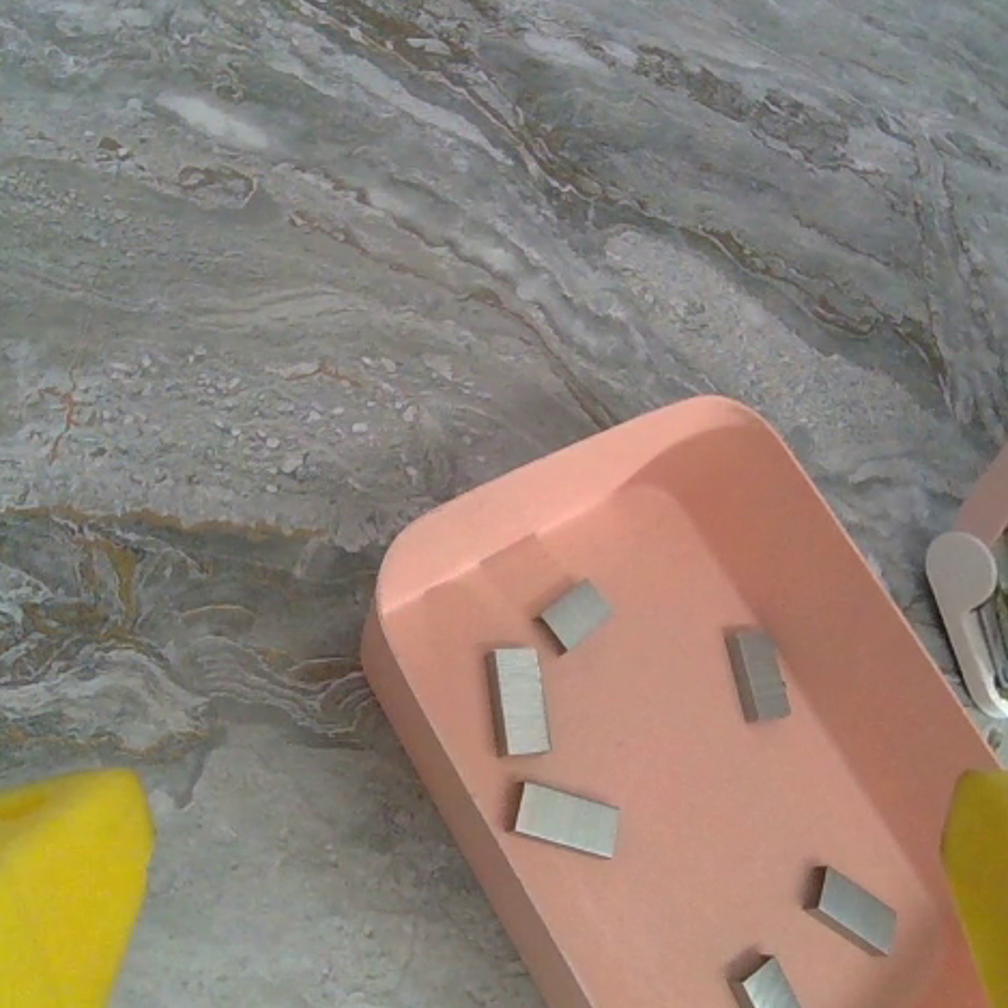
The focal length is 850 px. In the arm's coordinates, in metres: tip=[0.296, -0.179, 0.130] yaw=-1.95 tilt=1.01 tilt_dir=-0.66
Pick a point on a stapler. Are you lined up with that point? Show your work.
Stapler: pixel (998, 609)
Spot straight below the gripper: (335, 892)
Gap right in the image ≈ 0.206 m
Gap up in the image ≈ 0.091 m
Image right, in the arm's axes = (cos(yaw), sin(yaw)) = (cos(-1.95), sin(-1.95)) = (-0.370, -0.929)
Image up, in the arm's axes = (-sin(yaw), cos(yaw)) = (0.929, -0.370)
Move = gap right · image right + gap up · image up = 0.206 · (-0.370, -0.929) + 0.091 · (0.929, -0.370) = (0.008, -0.225) m
Target = tip + move = (0.296, -0.179) + (0.008, -0.225) = (0.304, -0.404) m
Length of the move = √(0.008² + (-0.225)²) = 0.225 m
Lined up (within 0.02 m)? 0.225 ≥ 0.02, so no
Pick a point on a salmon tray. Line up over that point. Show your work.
Salmon tray: pixel (461, 577)
Spot straight below the gripper: (335, 892)
Gap right in the image ≈ 0.023 m
Gap up in the image ≈ 0.078 m
Image right, in the arm's axes = (cos(yaw), sin(yaw)) = (cos(-1.95), sin(-1.95)) = (-0.370, -0.929)
Image up, in the arm's axes = (-sin(yaw), cos(yaw)) = (0.929, -0.370)
Move = gap right · image right + gap up · image up = 0.023 · (-0.370, -0.929) + 0.078 · (0.929, -0.370) = (0.064, -0.050) m
Target = tip + move = (0.296, -0.179) + (0.064, -0.050) = (0.360, -0.229) m
Length of the move = √(0.064² + (-0.050)²) = 0.081 m
Already lined up (within 0.02 m)? 0.081 ≥ 0.02, so no
